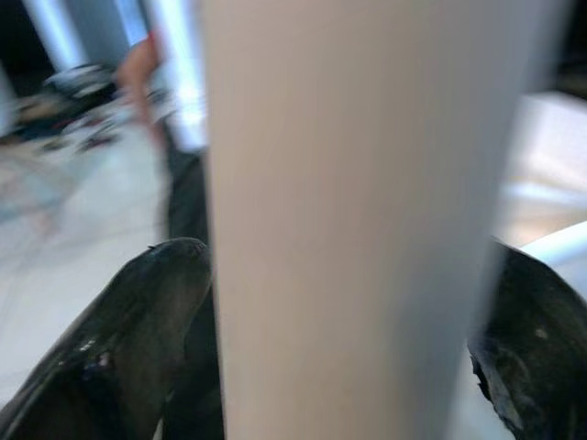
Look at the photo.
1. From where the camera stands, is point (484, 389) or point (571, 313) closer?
Point (571, 313)
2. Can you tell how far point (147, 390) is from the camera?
About 67 mm
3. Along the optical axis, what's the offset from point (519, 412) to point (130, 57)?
About 781 mm
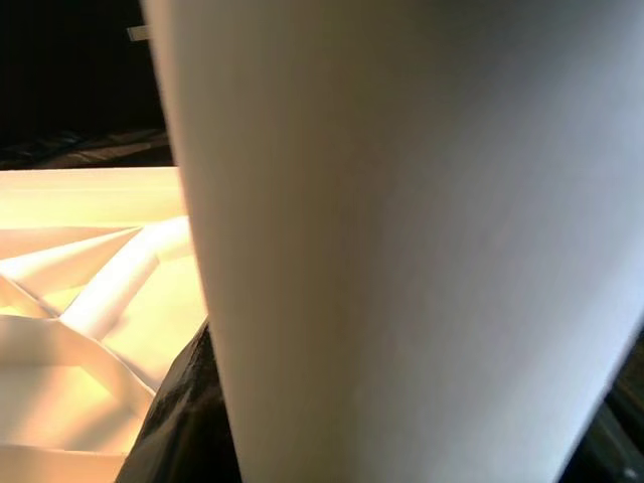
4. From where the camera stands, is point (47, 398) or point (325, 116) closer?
Point (325, 116)
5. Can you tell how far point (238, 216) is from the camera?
About 51 mm
